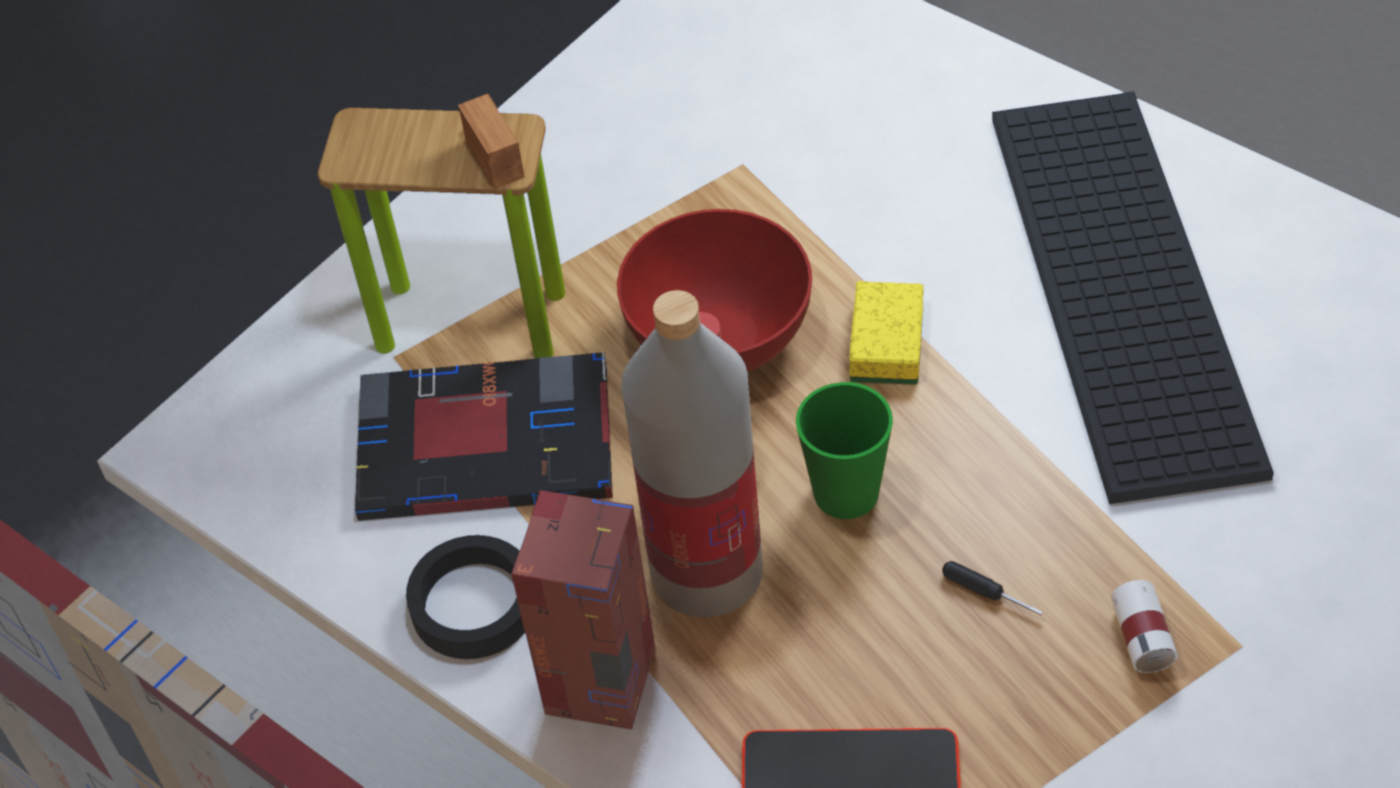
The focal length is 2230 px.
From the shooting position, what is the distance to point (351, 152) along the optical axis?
1.749 meters

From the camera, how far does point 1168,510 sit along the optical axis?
1737 mm

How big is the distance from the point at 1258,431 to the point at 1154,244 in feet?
0.680

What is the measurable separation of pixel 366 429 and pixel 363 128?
24.6 cm

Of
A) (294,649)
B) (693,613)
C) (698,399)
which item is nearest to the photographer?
(698,399)

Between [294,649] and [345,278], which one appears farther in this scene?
[294,649]

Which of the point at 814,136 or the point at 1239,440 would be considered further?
the point at 814,136

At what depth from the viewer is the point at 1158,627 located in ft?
5.362

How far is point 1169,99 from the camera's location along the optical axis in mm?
2945

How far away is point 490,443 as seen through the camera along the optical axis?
1805 mm

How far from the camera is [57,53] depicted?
3.152 metres

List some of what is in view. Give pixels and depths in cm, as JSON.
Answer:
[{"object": "cup", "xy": [845, 433], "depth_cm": 175.3}, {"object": "sponge", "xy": [886, 332], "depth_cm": 182.9}]

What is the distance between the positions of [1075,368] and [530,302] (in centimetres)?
44.6

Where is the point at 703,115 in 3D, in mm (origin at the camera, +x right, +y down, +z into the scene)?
(3, -255, 2045)

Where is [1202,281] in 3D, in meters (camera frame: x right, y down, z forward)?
(0.419, -0.094, 1.862)

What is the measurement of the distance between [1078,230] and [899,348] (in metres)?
0.210

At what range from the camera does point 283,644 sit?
2505 millimetres

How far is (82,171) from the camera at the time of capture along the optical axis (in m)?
3.000
